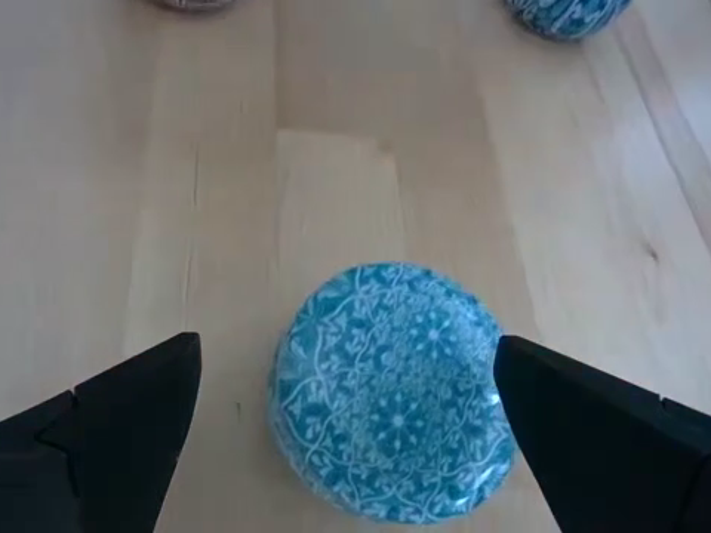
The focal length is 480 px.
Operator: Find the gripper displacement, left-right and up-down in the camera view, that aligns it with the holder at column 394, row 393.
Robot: right: 1.3 cm / down: 1.4 cm
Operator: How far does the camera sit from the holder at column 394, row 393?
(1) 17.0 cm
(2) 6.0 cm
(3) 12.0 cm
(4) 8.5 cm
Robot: 3
